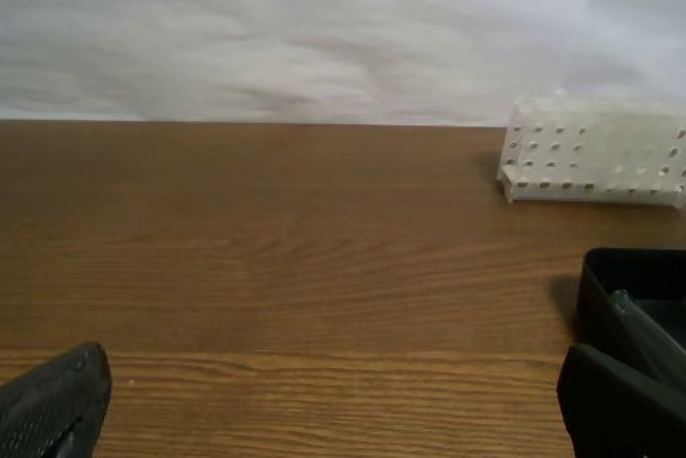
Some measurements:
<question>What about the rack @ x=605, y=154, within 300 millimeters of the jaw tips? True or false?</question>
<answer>false</answer>
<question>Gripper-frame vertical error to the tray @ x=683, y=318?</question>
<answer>down: 14.7 centimeters</answer>
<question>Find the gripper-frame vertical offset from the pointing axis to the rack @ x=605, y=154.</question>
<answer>down: 8.4 centimeters</answer>
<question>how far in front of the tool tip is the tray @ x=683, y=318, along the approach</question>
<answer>20.1 centimeters</answer>
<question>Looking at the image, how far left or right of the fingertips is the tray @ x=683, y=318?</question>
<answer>right: 24.0 centimeters</answer>
